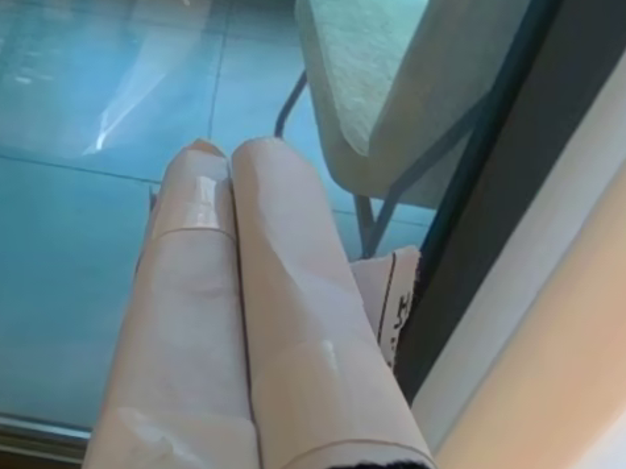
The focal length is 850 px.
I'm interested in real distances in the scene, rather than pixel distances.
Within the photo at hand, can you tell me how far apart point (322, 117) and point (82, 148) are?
25.0cm

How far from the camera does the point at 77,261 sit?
97.8 cm

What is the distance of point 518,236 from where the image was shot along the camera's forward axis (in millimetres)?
841

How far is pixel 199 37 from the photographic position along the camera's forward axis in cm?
76.6

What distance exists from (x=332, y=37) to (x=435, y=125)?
0.437 ft

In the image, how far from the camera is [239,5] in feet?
2.435

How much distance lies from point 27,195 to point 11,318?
0.226m

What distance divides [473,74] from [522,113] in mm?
60

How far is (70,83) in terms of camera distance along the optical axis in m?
0.800

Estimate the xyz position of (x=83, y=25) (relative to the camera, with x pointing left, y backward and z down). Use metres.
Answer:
(0.210, -0.756, -0.193)

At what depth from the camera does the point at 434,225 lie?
889 millimetres

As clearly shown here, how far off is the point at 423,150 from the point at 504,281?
147 mm

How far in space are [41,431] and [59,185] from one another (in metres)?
0.486

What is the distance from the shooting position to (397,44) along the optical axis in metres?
0.764

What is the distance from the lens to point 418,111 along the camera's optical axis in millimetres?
809

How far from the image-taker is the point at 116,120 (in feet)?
2.729

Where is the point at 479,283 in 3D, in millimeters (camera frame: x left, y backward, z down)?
(-163, -885, 50)

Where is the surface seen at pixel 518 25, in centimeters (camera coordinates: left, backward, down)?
(-16.8, -73.6, -17.4)
